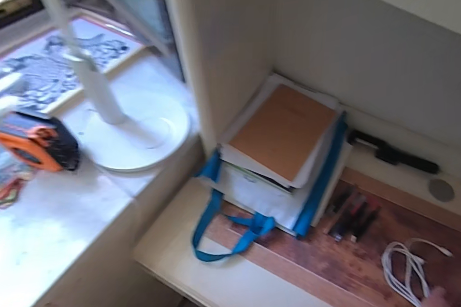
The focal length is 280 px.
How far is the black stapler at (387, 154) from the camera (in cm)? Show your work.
Edges: (347, 135), (436, 174)
Real size parallel to the image plane ≈ 27.2 cm
Size in pixels = √((436 - 347)² + (174 - 135)²) = 97 px
Depth = focal length · real size / size in pixels = 280 · 27.2 / 97 = 78.5 cm
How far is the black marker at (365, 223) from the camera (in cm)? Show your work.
Edges: (380, 206), (351, 240)
Real size parallel to the image plane ≈ 10.9 cm
Size in pixels = √((380 - 351)² + (240 - 206)²) = 45 px
Depth = focal length · real size / size in pixels = 280 · 10.9 / 45 = 67.8 cm
